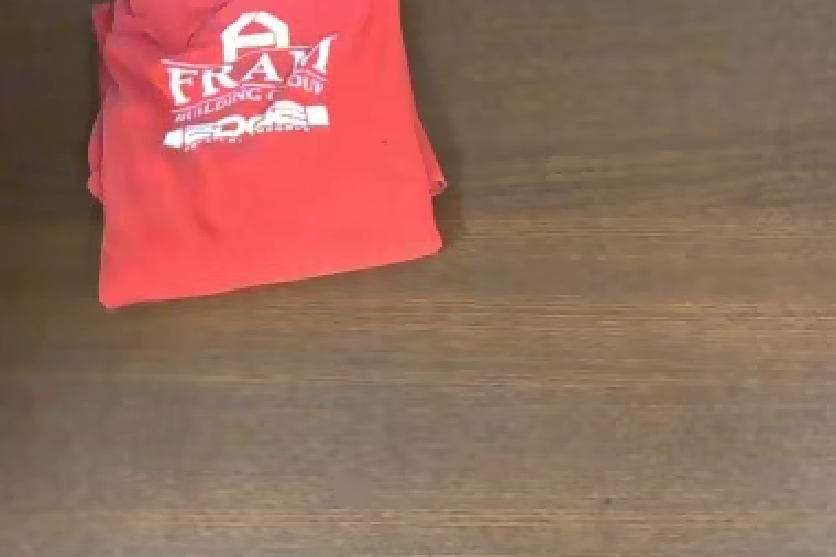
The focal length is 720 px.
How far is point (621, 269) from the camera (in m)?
0.381
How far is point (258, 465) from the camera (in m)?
0.375
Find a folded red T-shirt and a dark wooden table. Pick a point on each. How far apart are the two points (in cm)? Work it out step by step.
Folded red T-shirt: at (260, 142), depth ≈ 38.1 cm
Dark wooden table: at (696, 375), depth ≈ 36.2 cm
Gap across the image ≈ 25.9 cm
Depth gap = 38.1 - 36.2 = 1.9 cm
Distance = √(gap across the image² + depth gap²) = √(25.9² + 1.9²) = 26.0 cm
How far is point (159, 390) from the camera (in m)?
0.392
